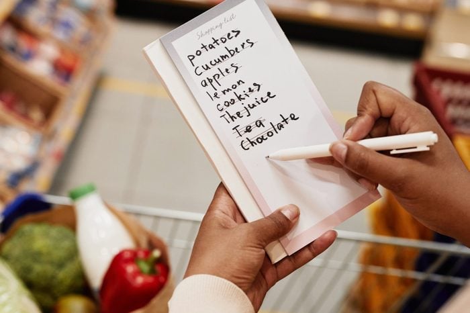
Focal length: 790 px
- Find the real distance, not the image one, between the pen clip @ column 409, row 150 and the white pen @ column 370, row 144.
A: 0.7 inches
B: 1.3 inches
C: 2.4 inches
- B
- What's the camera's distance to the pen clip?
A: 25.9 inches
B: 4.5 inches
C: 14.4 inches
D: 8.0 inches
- A
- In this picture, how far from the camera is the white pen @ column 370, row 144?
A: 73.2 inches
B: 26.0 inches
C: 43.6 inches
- B
